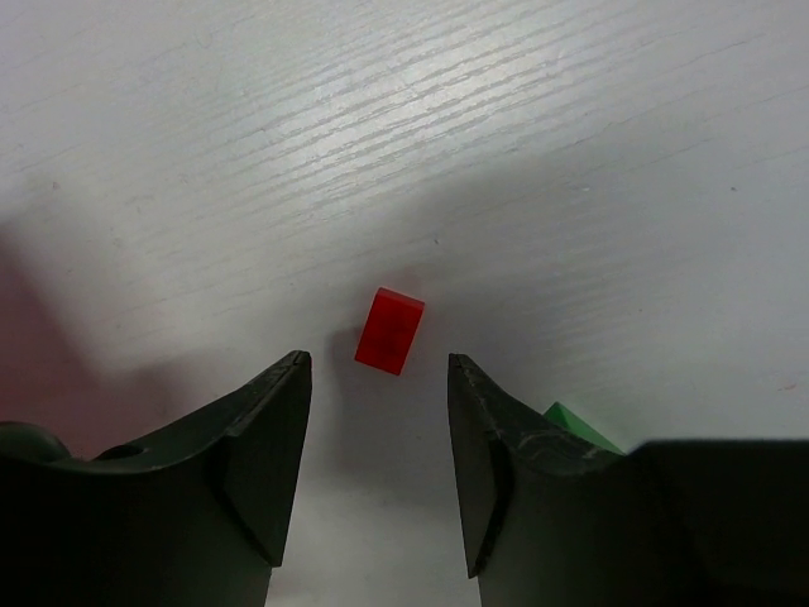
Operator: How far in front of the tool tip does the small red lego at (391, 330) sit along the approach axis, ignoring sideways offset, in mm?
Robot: 14 millimetres
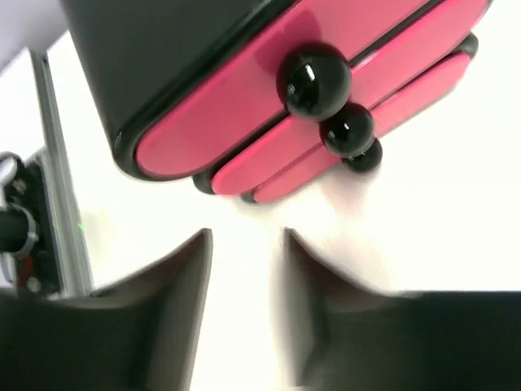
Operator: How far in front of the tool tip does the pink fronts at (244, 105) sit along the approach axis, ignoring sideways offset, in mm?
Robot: 42 millimetres
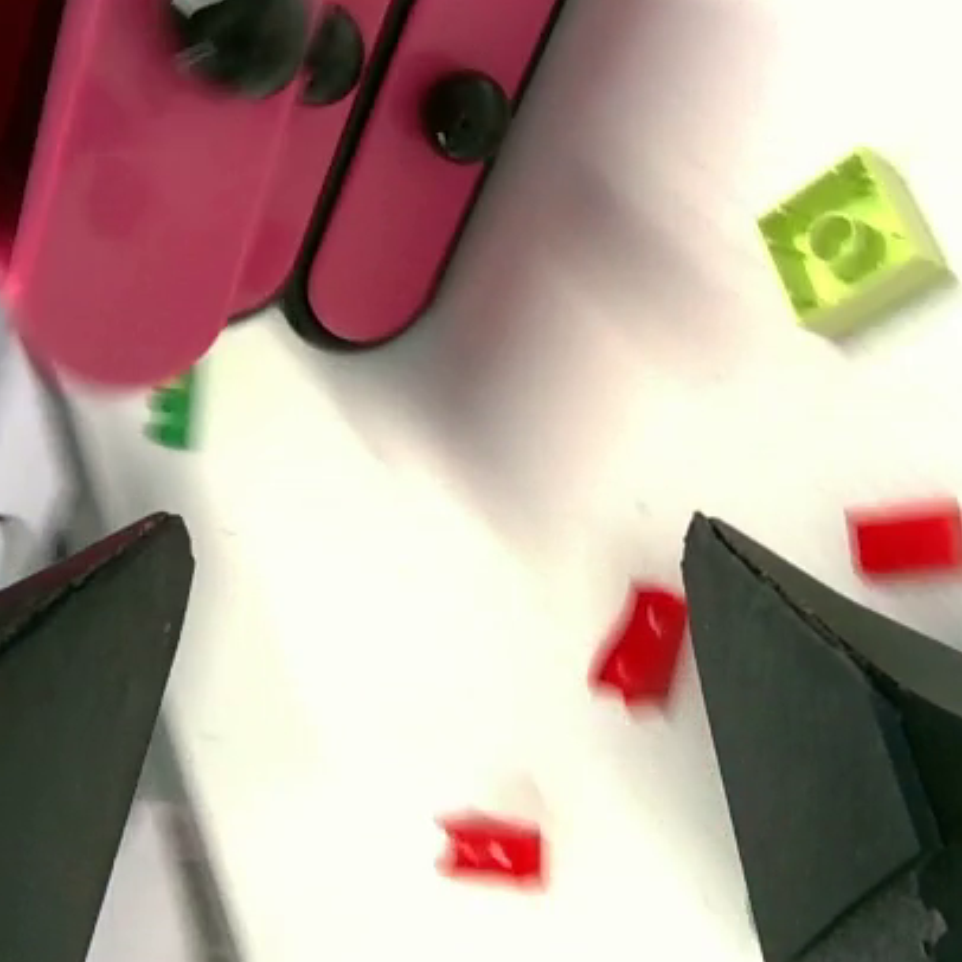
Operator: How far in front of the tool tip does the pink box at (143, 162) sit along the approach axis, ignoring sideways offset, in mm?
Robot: 87 millimetres
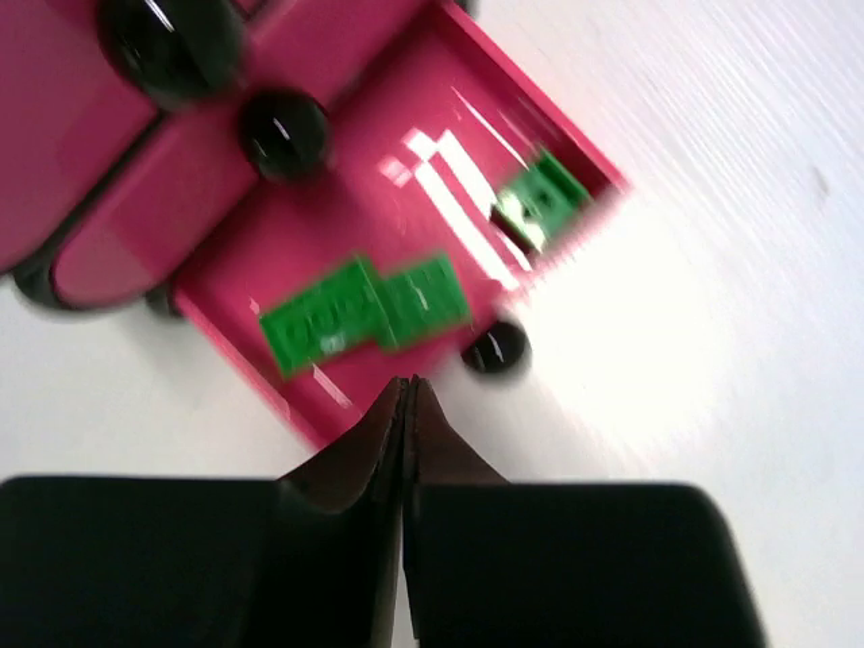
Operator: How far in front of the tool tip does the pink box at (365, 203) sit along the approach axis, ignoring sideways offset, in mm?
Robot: 125 millimetres
